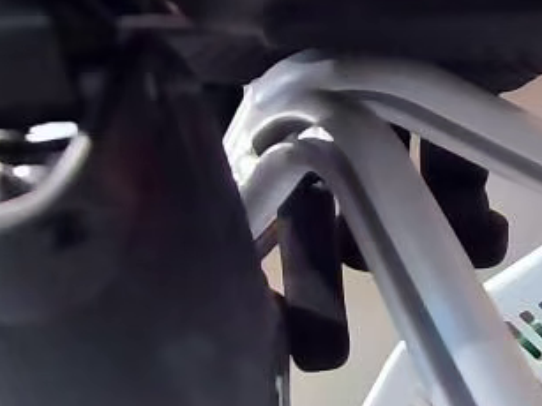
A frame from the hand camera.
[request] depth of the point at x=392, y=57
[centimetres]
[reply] 6.2 cm
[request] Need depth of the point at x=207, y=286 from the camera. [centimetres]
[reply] 6.8 cm
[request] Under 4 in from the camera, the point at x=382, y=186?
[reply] yes
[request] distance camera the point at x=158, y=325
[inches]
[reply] 2.6 in
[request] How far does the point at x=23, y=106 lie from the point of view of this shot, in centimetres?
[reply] 5.4 cm
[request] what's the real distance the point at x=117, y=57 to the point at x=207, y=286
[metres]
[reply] 0.029 m
